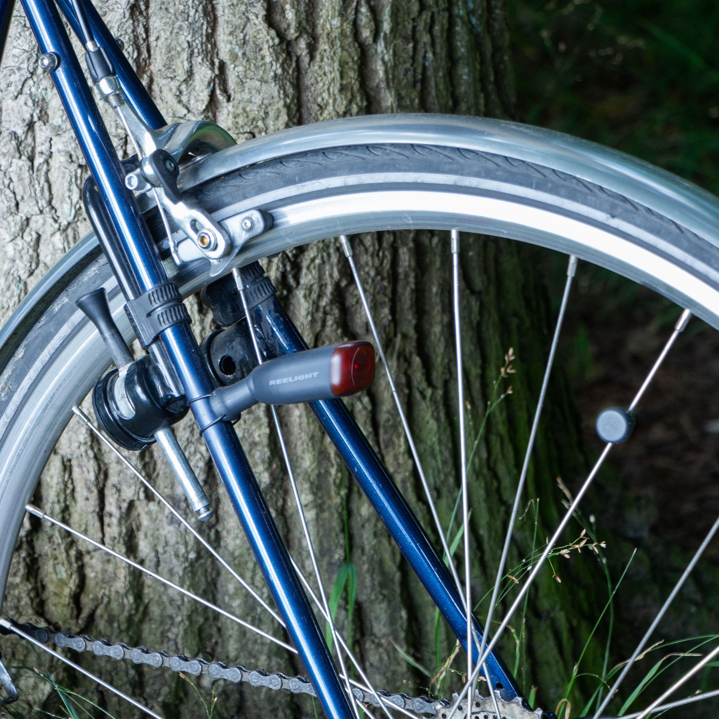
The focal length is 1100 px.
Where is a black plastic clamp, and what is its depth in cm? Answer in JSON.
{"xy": [157, 312], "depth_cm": 69.6}
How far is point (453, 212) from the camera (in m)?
0.658
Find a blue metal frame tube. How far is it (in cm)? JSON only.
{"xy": [385, 495], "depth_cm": 75.6}
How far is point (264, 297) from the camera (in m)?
0.739
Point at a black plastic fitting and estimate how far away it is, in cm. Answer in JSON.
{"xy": [136, 404], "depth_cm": 71.1}
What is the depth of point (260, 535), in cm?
69.5
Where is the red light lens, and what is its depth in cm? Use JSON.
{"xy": [352, 368], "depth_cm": 64.6}
